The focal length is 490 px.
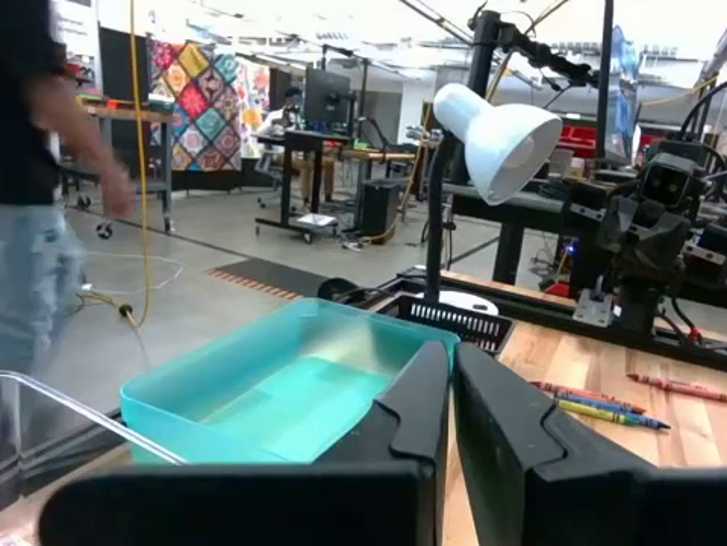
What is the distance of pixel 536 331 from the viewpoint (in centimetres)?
70.1

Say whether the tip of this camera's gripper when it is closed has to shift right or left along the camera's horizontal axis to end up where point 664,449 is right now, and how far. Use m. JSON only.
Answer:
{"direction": "right", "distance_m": 0.264}

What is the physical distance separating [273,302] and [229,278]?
531 millimetres

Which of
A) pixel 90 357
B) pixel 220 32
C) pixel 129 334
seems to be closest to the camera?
pixel 90 357

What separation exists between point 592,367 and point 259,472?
642 millimetres

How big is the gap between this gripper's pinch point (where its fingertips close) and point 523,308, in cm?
67.7

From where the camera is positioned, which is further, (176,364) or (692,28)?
(692,28)

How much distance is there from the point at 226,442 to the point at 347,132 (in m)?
4.56

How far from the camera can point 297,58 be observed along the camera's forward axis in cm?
580.6

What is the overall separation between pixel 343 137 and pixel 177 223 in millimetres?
1745

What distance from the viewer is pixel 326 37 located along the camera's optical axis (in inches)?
213.13

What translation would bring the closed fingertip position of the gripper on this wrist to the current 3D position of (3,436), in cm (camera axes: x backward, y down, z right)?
(-23.0, 8.6, -25.3)

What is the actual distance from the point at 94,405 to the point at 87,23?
13.200ft

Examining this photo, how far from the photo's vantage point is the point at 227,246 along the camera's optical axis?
4165mm

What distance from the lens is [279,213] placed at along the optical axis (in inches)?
202.48

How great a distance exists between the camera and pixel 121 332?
2.57 meters

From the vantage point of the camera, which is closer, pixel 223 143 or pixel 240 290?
pixel 240 290

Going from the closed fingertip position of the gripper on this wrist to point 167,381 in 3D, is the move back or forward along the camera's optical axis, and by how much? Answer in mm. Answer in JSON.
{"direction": "forward", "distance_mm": 292}

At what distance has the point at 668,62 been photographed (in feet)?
13.96

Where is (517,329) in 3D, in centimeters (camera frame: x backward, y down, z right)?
(-70.2, 8.3, 22.6)

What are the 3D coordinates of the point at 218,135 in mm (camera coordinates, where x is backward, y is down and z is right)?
(-6152, -1668, -1744)

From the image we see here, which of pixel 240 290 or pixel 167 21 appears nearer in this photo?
pixel 240 290

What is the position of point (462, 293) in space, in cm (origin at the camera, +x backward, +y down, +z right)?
(-78.4, 3.3, 16.1)

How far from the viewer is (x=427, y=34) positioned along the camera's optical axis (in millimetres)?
5048

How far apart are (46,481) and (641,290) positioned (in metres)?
0.70

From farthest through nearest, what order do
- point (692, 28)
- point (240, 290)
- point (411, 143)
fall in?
1. point (411, 143)
2. point (692, 28)
3. point (240, 290)

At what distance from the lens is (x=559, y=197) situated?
110.9 cm
